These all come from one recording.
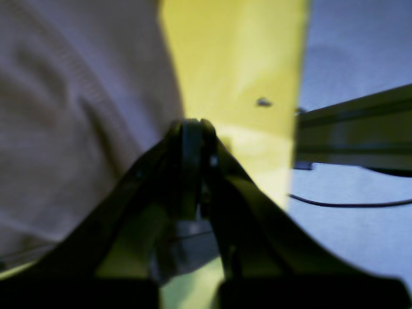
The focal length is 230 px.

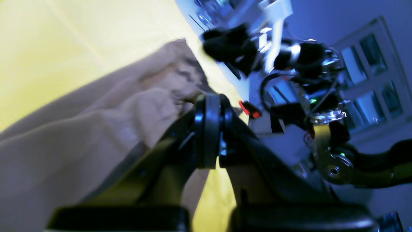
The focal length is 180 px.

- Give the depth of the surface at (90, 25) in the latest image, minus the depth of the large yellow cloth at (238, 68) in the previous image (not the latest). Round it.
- 5 cm
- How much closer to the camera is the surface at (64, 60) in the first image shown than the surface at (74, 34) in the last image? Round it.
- 4 cm
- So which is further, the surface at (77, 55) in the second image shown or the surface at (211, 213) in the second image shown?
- The surface at (211, 213) in the second image shown
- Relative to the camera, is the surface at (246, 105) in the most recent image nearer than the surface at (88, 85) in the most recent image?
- No
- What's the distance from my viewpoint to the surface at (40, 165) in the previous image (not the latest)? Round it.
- 13 cm
